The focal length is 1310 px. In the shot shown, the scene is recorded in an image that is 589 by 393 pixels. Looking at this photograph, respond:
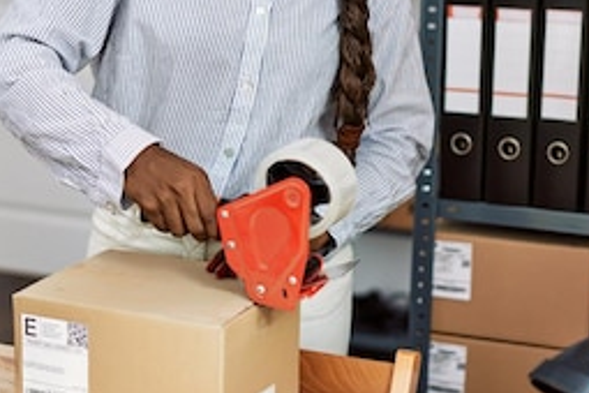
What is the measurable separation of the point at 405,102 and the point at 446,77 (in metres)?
0.57

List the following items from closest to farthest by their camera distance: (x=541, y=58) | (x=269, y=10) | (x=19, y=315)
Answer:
1. (x=19, y=315)
2. (x=269, y=10)
3. (x=541, y=58)

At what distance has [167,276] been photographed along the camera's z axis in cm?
147

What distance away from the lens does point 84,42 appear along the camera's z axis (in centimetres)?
164

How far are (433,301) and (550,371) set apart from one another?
4.09 ft

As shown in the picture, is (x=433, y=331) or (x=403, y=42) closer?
(x=403, y=42)

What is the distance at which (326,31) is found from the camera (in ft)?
5.57

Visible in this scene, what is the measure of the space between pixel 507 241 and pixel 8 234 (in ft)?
7.65

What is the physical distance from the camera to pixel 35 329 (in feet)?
4.56

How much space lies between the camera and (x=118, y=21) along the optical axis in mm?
1680

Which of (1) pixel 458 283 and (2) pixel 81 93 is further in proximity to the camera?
(1) pixel 458 283

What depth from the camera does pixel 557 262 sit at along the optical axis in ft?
7.62

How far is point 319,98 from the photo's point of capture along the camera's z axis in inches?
68.0

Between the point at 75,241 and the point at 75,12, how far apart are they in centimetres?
261

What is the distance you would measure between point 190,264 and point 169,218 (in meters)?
0.09

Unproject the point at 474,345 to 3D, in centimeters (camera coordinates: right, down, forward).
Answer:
(32, 27, 239)

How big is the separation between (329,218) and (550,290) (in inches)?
39.7

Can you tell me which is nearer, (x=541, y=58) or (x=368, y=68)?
(x=368, y=68)

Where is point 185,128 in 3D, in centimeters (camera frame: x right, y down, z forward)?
(-14, -9, 169)

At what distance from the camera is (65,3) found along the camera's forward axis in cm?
161

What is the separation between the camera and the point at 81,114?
1.51 meters

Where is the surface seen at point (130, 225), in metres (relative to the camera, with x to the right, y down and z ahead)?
(-0.22, 0.04, 1.73)

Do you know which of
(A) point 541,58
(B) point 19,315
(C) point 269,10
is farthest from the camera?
(A) point 541,58
